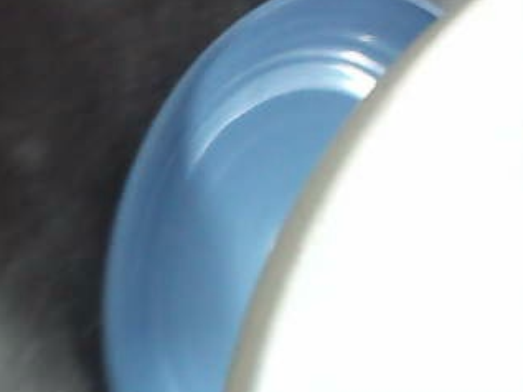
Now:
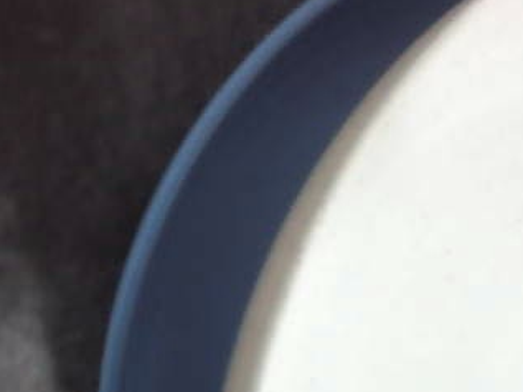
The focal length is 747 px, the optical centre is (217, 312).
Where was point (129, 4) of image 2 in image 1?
[122, 20]
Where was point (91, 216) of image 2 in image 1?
[92, 167]
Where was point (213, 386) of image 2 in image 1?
[180, 301]
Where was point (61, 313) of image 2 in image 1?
[69, 239]
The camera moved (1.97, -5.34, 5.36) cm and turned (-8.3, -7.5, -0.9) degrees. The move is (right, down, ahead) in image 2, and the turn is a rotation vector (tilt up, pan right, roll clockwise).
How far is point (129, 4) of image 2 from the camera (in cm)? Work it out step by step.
Match in image 1: (122, 20)
Lens distortion: small
With the camera's turn undone = (122, 20) rotated by (8.3, 7.5, 0.9) degrees = (223, -111)
Disparity in y = -111 - 4 = -115 px
Pixels from centre = -111 - 312 = -423 px
Depth = (focal length * move down - pixels from centre * move ahead) / disparity = (747 * (-5.34) - (-423) * 5.36) / (-115) = (-3988.98 - (-2267.28)) / (-115) = -1721.7 / (-115) = 15.0 cm
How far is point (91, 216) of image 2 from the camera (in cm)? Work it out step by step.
Match in image 1: (92, 167)
Lens distortion: small
With the camera's turn undone = (92, 167) rotated by (8.3, 7.5, 0.9) degrees = (191, 52)
Disparity in y = 52 - 216 = -164 px
Pixels from centre = 52 - 312 = -260 px
Depth = (focal length * move down - pixels from centre * move ahead) / disparity = (747 * (-5.34) - (-260) * 5.36) / (-164) = (-3988.98 - (-1393.6)) / (-164) = -2595.38 / (-164) = 15.8 cm
